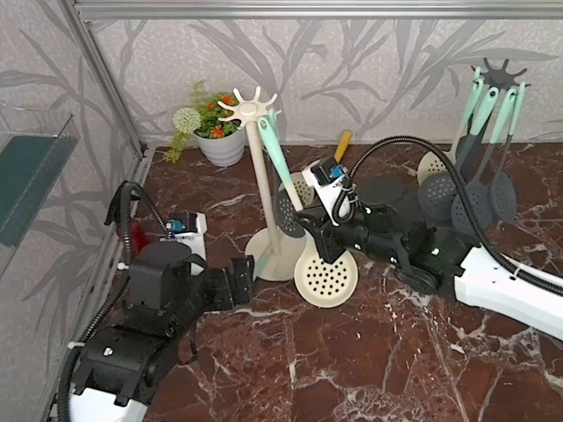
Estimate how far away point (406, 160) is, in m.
1.20
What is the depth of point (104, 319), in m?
0.53
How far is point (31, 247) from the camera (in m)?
0.87
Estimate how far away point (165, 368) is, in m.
0.51
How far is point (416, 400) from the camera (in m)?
0.83
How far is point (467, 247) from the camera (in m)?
0.57
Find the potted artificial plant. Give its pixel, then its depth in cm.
(220, 142), 109.0 cm
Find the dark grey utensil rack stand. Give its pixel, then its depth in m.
(508, 79), 0.775 m
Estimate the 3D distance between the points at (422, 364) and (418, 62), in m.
0.66
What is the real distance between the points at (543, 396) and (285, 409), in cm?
45.9
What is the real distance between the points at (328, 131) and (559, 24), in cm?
59.0
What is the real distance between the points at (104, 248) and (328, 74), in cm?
66.5
